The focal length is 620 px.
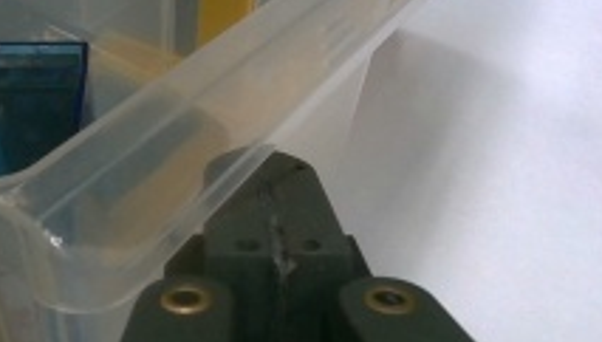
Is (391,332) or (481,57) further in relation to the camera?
(481,57)

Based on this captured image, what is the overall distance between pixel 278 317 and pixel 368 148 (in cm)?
17.1

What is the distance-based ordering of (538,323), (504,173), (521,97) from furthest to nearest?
(521,97)
(504,173)
(538,323)

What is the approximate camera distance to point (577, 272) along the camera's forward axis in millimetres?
213

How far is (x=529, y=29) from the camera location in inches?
12.72

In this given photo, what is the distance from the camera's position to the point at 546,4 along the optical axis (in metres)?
0.35

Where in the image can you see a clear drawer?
(216, 91)

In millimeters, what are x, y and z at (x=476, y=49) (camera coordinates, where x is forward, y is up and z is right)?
(302, 57, 79)

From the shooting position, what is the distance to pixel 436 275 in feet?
0.66

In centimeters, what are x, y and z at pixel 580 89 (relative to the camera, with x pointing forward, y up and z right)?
(29.2, 3.6, 12.0)

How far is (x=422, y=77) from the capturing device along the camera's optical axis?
0.912ft

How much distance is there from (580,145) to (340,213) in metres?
0.11

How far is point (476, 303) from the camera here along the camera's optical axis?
19.5 centimetres

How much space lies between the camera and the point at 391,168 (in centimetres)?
23.2

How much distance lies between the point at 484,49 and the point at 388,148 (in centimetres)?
9.5

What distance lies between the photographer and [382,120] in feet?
0.82
